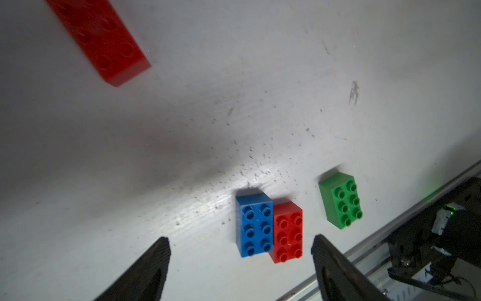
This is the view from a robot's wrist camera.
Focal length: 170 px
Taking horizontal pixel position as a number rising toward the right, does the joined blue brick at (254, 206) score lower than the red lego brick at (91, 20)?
No
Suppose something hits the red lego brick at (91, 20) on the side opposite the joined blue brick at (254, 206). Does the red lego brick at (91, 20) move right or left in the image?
Right
